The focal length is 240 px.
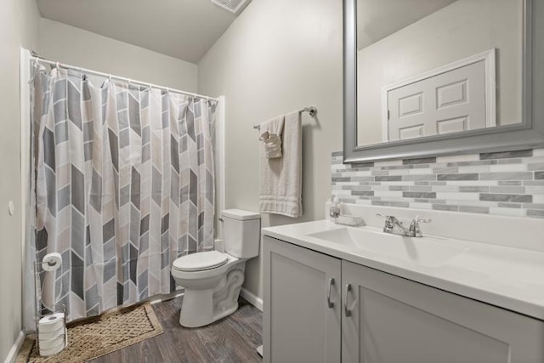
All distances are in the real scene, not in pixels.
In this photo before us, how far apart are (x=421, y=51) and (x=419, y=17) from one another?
0.15 meters

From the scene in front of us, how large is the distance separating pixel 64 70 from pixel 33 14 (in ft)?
2.27

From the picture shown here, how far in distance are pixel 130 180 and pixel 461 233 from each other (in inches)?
85.1

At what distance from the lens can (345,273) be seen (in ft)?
2.60

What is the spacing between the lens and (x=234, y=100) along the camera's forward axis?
91.8 inches

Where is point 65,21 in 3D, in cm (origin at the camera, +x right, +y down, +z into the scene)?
(-190, -147, 225)

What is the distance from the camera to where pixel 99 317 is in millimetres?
1860

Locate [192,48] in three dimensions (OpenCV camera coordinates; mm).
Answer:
(-877, -1473, 2701)

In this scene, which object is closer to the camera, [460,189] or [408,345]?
[408,345]

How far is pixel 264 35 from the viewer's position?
195 centimetres

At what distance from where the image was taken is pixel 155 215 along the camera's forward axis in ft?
6.87

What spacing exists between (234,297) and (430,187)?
1661 mm

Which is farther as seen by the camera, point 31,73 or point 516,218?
point 31,73

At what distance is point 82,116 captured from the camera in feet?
5.90

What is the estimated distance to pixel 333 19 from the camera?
141 centimetres

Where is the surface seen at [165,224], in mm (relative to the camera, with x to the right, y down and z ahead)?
(-940, 382, 2156)

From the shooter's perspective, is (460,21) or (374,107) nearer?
(460,21)

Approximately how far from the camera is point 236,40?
2305mm

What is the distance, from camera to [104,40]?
2.48m

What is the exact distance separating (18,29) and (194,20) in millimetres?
1261

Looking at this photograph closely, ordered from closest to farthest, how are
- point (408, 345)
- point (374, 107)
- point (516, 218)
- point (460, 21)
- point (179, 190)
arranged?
1. point (408, 345)
2. point (516, 218)
3. point (460, 21)
4. point (374, 107)
5. point (179, 190)

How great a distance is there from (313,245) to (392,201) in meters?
0.51

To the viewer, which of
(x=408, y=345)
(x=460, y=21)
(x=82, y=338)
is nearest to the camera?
(x=408, y=345)
